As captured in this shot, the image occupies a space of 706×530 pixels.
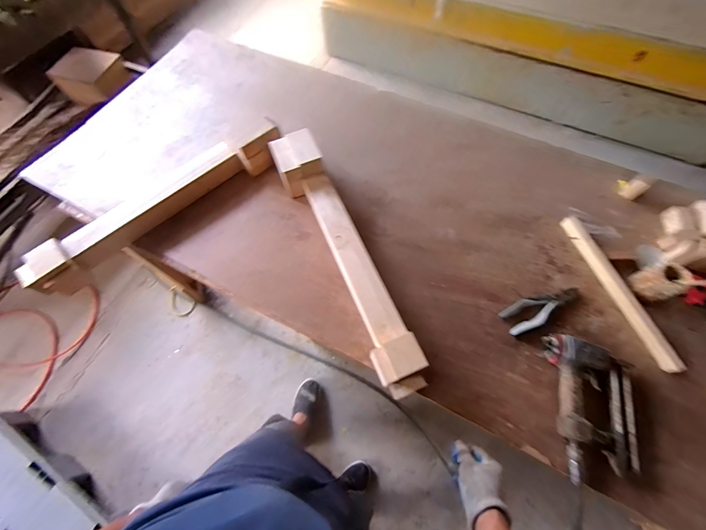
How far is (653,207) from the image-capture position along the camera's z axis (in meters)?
0.769

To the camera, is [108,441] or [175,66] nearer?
[175,66]

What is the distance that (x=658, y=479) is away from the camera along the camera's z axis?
0.565m

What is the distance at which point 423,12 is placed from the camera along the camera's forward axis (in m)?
1.675

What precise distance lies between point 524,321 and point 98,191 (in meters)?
1.376

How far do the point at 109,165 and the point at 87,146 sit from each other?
0.244 feet

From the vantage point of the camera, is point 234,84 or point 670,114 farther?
point 670,114

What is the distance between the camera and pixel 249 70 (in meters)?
1.041

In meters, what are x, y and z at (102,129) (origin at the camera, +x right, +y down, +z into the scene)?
(-0.826, -0.445, 1.008)

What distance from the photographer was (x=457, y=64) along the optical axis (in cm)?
180.7

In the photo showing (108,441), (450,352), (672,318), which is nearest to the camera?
(450,352)

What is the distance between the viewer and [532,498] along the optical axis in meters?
1.076

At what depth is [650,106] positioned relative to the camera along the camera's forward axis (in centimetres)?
151.6

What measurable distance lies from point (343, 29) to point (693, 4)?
1747 millimetres

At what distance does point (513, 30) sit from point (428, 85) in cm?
52.8

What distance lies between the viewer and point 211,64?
43.97 inches

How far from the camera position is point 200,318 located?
152.7 cm

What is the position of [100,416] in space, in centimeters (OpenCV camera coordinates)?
(-113.4, 68.0, 137.2)

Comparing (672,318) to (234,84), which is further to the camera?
(234,84)

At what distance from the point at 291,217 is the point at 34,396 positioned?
161.6cm

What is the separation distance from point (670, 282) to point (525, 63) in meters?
1.545

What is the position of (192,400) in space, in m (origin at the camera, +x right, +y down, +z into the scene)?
(-0.718, 0.604, 1.366)

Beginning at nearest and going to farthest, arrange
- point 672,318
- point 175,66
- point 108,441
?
point 672,318, point 175,66, point 108,441
